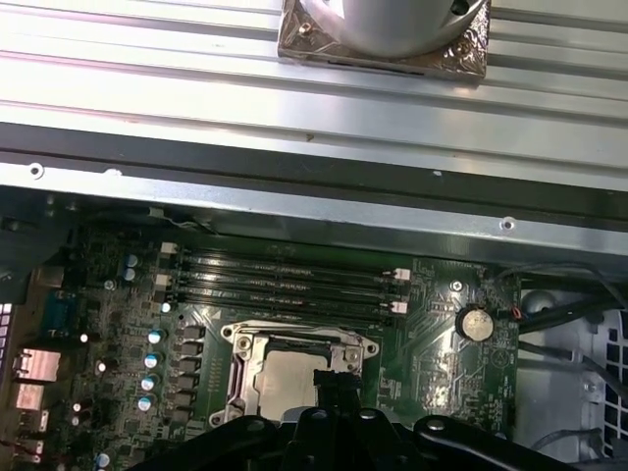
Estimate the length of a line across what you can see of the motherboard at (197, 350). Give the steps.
Physical span ≈ 31.1 cm
Opposite edges: (24, 346), (516, 360)
Span in pixels = √((516 − 24)² + (360 − 346)²) = 492 px
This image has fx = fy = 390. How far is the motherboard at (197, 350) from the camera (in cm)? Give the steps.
Distance from the camera = focal length × physical span / span in pixels = 390 × 31.1 / 492 = 24.7 cm
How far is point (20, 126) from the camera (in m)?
0.115
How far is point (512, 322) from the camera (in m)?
0.247
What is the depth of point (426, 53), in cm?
29.7
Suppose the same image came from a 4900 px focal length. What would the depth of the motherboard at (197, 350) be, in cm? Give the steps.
Distance from the camera = focal length × physical span / span in pixels = 4900 × 31.1 / 492 = 309.7 cm
